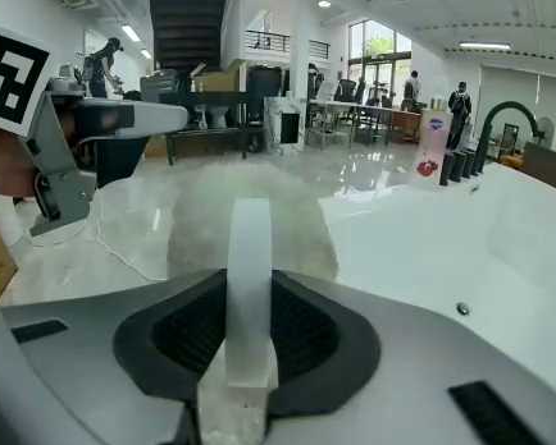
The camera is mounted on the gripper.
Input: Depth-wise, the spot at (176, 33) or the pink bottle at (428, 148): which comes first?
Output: The pink bottle at (428, 148)
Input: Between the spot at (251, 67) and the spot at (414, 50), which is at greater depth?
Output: The spot at (414, 50)
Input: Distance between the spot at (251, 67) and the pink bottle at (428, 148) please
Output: About 3.08 m
